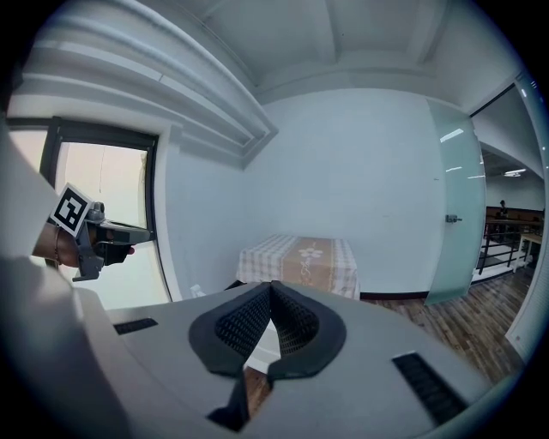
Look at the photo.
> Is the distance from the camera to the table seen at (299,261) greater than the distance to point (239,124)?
no
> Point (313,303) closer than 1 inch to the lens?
no
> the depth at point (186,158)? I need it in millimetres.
Looks like 920 millimetres.
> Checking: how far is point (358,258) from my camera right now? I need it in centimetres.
About 120.0 centimetres.
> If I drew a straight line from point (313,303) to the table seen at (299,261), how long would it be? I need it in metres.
Just about 0.738 metres.
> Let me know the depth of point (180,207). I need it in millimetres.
About 875 millimetres from the camera.
